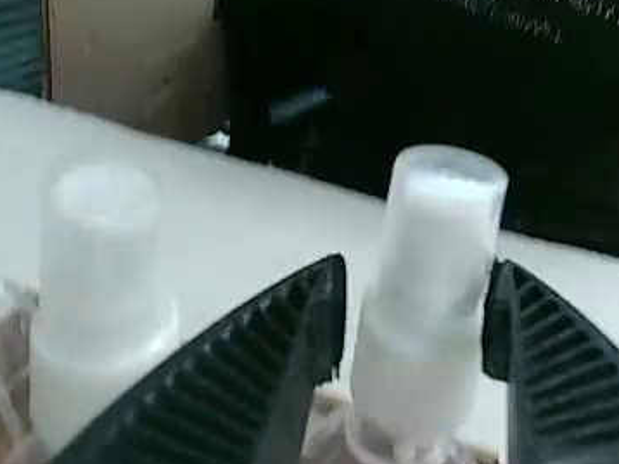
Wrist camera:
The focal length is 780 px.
From where the camera stands, is pixel (114, 73) or pixel (528, 243) closer?
pixel (528, 243)
Work out how far pixel (255, 286) is from the camera's viewpoint. Measure in inches.
14.7
From where the camera sits, does pixel (203, 71) lie nearer than pixel (127, 423)? True or false?
False
For this image, is the camera closer to pixel (218, 220) or not, when compared with pixel (37, 63)? True or false?
True
